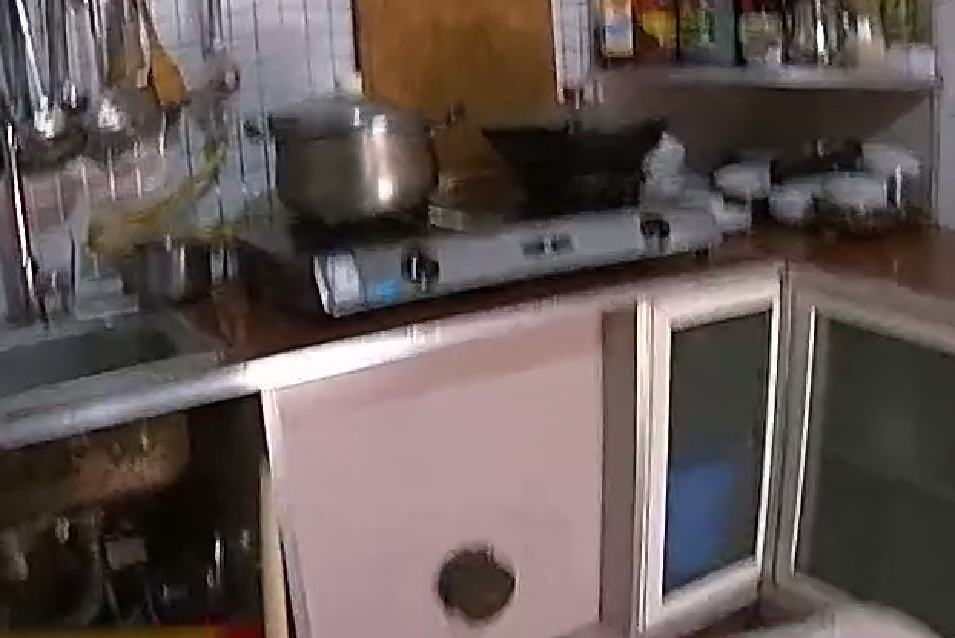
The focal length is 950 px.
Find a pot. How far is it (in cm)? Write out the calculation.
Pixel: (350, 159)
Opposite edges: (276, 171), (432, 146)
Size in the image = sqrt((432 - 276)^2 + (171 - 146)^2) = 158 px
Physical size ≈ 22.8 cm
Depth = focal length * physical size / size in the image = 950 * 22.8 / 158 = 137.1 cm
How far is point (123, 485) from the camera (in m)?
1.149
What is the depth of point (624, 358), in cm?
142.9
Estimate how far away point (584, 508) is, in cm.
152.2
